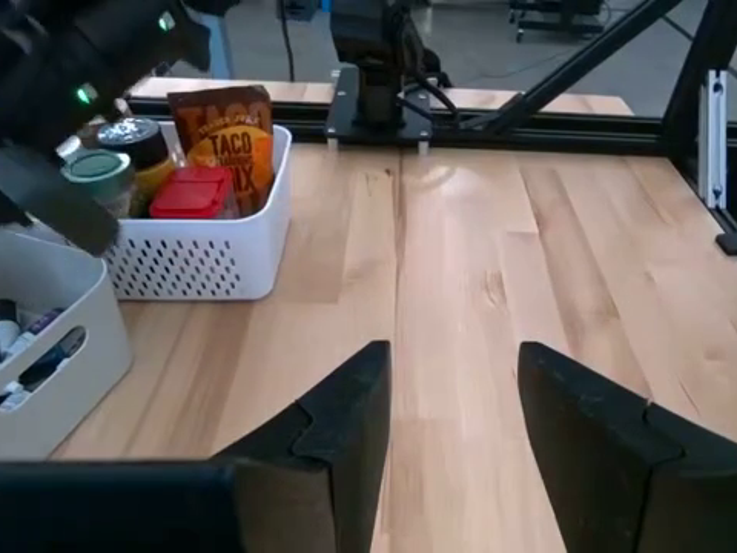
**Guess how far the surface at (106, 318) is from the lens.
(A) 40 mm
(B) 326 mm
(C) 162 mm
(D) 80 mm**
(B)

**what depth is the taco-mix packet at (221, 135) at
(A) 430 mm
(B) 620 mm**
(A)

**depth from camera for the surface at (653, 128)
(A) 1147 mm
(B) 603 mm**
(B)

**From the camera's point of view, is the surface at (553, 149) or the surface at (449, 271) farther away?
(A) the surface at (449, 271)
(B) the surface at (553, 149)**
(B)

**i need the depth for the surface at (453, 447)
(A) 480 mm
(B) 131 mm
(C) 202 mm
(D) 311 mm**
(D)

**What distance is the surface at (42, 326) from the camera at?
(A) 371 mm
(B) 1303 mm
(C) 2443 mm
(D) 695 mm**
(A)

